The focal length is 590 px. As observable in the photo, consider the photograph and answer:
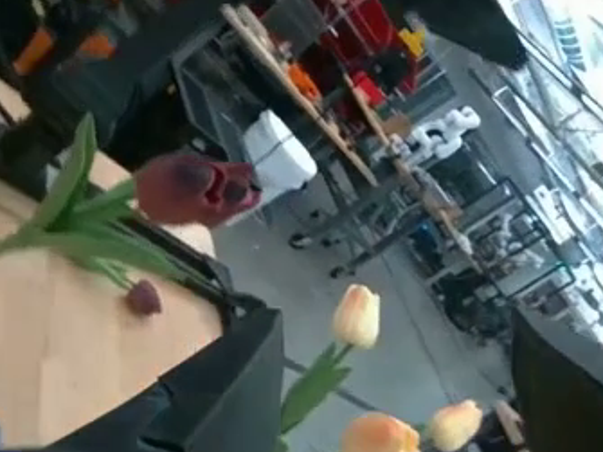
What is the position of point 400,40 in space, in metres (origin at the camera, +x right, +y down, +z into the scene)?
(0.831, -1.540, 4.792)

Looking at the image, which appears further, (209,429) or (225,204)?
(225,204)

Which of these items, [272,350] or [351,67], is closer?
[272,350]

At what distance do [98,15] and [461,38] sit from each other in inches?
75.17

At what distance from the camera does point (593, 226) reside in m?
5.61

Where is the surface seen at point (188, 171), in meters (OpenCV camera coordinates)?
(-0.052, -0.025, 0.277)

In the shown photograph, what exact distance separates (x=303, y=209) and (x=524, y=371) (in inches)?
186.99

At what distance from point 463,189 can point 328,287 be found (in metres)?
2.31

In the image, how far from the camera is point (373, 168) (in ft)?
13.62

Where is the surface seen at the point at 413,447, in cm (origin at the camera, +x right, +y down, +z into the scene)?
(5.9, 11.7, 30.2)

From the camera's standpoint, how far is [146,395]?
0.07 m

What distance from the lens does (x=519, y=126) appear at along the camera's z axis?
572.2cm

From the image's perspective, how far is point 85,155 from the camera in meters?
0.31

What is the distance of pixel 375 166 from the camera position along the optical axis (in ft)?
13.63

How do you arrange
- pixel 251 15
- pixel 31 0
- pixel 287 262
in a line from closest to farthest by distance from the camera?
pixel 31 0
pixel 251 15
pixel 287 262

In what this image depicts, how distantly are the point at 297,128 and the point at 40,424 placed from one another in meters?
3.38

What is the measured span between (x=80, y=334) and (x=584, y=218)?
5.93 metres

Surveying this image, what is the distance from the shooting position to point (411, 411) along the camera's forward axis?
4.22 m

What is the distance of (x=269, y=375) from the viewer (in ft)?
0.31

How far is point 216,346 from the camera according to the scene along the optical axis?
0.09 meters

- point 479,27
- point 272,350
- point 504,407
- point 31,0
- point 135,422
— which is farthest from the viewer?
point 504,407

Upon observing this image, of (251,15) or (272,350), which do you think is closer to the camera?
(272,350)

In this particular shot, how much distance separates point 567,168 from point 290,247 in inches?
126.11
